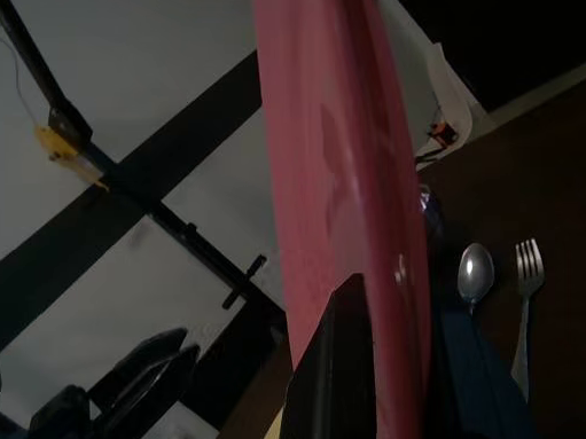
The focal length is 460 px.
Can I get the width of the spoon at (476, 274)? (Unit: millimetres) Reply in plain English.
Measured across, the spoon at (476, 274) comes to 31 millimeters.
What distance is the spoon at (476, 274) from the camera at? (Unit: millimetres) Reply in plain English.
From the lens, the spoon at (476, 274) is about 413 millimeters away.
